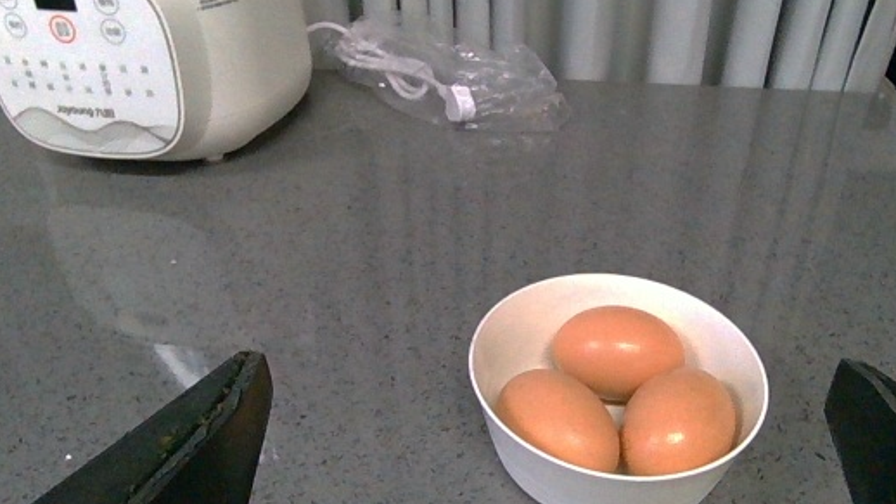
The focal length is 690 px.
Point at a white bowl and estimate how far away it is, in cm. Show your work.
Pixel: (509, 345)
Edge pixels: (501, 302), (717, 480)
Apparent size = sqrt((717 - 501)**2 + (480 - 302)**2) = 280 px
Actual size ~ 11.5 cm
Distance from the camera = focal length * actual size / apparent size = 690 * 11.5 / 280 = 28.3 cm
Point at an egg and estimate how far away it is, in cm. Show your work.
Pixel: (544, 404)
Edge pixels: (505, 384), (618, 449)
Apparent size = sqrt((618 - 505)**2 + (449 - 384)**2) = 130 px
Actual size ~ 5.1 cm
Distance from the camera = focal length * actual size / apparent size = 690 * 5.1 / 130 = 27.1 cm
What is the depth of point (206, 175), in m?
0.525
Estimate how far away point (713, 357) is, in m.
0.298
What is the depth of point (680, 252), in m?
0.434
